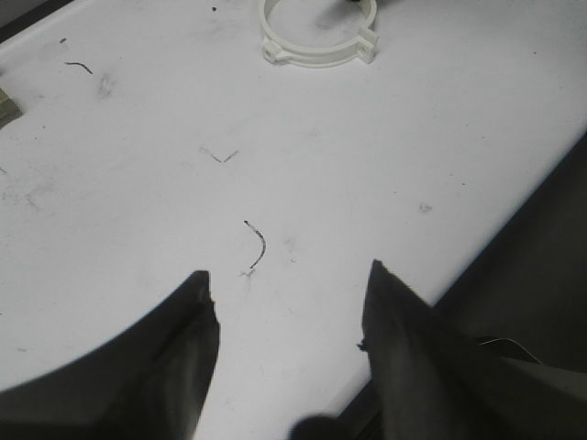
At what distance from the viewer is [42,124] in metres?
0.426

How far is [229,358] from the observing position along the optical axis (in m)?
0.324

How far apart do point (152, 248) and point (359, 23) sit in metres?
0.310

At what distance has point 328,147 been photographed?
405 mm

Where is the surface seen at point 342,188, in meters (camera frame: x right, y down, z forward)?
(0.041, -0.010, 0.385)

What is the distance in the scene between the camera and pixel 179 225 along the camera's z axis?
37.4 cm

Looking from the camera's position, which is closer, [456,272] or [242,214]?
[456,272]

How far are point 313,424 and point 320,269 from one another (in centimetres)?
10.8

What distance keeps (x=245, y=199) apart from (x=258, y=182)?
0.063ft

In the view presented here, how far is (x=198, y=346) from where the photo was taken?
9.9 centimetres

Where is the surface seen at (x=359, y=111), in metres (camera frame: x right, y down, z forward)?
(0.061, -0.083, 0.422)

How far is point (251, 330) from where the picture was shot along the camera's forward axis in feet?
1.091

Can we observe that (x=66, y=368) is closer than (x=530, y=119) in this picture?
Yes

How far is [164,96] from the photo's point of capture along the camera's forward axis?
0.438 metres

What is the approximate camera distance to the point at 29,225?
378mm

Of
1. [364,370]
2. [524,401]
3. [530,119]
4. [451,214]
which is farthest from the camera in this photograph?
[530,119]

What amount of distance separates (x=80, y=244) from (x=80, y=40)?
23.4cm

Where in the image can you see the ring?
(316, 54)
